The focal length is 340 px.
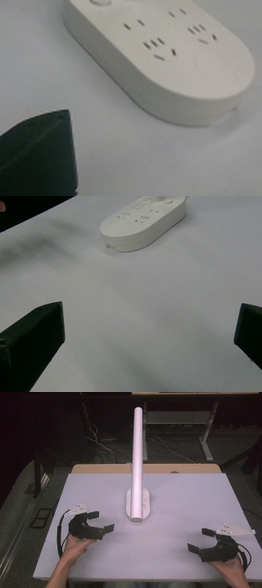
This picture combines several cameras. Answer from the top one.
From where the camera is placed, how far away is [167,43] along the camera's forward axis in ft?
0.822

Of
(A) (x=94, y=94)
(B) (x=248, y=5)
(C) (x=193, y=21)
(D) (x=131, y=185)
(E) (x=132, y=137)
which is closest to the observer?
(D) (x=131, y=185)

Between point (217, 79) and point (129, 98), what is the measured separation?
0.063 m

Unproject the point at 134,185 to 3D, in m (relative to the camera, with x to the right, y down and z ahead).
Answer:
(0.002, 0.051, 0.202)

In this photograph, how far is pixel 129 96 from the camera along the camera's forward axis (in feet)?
0.805

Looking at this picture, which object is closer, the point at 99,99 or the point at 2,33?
the point at 99,99

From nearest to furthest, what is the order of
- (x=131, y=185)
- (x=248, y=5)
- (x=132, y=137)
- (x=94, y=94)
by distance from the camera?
(x=131, y=185)
(x=132, y=137)
(x=94, y=94)
(x=248, y=5)

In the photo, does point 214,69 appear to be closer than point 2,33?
Yes

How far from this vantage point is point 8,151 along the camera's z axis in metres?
0.073

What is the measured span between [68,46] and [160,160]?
12.0cm

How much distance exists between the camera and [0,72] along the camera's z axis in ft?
0.824

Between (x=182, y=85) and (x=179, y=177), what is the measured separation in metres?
0.059

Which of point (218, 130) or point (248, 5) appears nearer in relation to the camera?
point (218, 130)

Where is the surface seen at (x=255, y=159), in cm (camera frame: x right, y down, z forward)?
(8.5, 4.2, 22.3)

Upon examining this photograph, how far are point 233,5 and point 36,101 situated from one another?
9.40 inches

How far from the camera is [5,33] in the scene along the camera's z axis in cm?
27.9

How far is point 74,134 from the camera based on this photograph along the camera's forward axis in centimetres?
22.2

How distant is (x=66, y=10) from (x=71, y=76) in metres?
0.058

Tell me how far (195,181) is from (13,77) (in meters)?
0.139

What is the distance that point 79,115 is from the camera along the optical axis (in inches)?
9.18

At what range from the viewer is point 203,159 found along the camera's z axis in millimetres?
219

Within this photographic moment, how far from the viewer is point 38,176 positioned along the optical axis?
0.077 meters

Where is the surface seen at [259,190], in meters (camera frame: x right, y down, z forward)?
(0.082, 0.060, 0.207)
